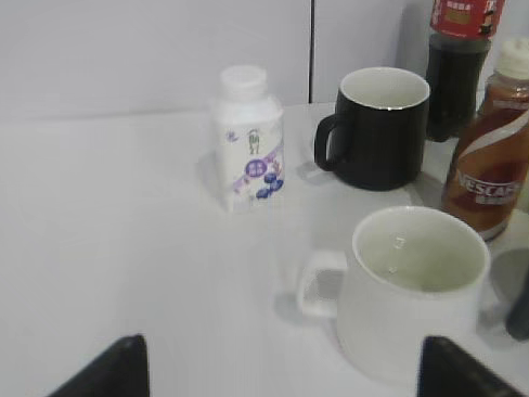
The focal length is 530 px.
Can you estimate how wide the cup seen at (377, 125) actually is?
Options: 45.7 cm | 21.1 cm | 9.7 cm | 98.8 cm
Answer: 9.7 cm
